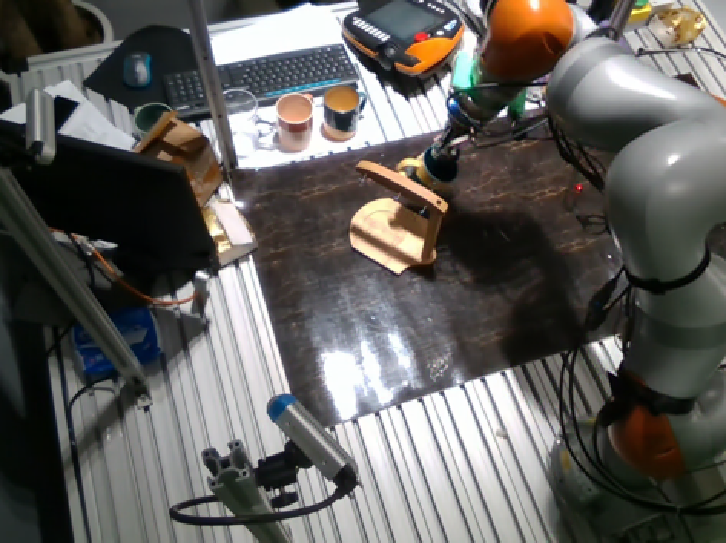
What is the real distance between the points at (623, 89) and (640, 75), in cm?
2.9
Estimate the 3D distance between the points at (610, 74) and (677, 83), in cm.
8.5
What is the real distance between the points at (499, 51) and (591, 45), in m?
0.182
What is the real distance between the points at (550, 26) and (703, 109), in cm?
29.0
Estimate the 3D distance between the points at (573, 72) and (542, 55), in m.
0.143
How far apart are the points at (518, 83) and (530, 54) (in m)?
0.078
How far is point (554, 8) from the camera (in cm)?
102.6
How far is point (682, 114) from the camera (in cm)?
85.6
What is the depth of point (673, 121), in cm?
86.3
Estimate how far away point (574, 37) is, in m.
1.075
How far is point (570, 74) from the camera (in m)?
0.935
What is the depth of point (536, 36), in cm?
103.0
